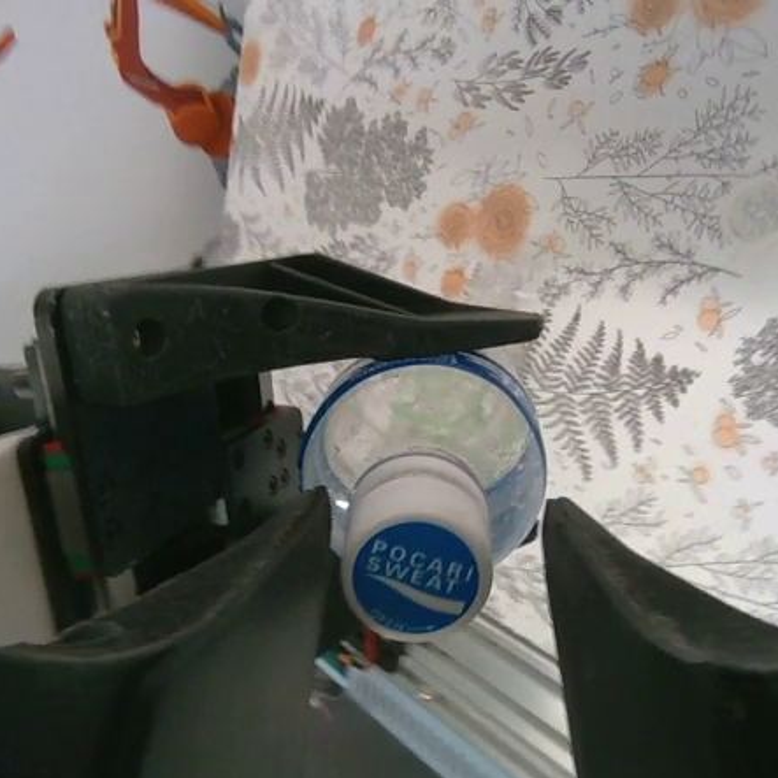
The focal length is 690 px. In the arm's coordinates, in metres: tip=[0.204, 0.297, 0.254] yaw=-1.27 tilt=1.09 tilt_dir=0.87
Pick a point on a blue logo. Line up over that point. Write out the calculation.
Blue logo: pixel (418, 559)
Where the gripper would land: (436, 507)
Offset right in the image ≈ 0.012 m (as if seen from straight overhead; perspective puts the point's pixel left of the landing spot)
Offset up in the image ≈ -0.007 m
Image right, in the arm's axes = (cos(yaw), sin(yaw)) = (cos(-1.27), sin(-1.27)) = (0.296, -0.955)
Image up, in the arm's axes = (-sin(yaw), cos(yaw)) = (0.955, 0.296)
Move = offset right × image right + offset up × image up = 0.012 × (0.296, -0.955) + (-0.007) × (0.955, 0.296) = (-0.003, -0.014) m
Goal = tip + move = (0.204, 0.297) + (-0.003, -0.014) = (0.201, 0.283) m
Distance to move = √((-0.003)² + (-0.014)²) = 0.014 m
Lined up to begin with (within 0.02 m)? 0.014 < 0.02, so yes
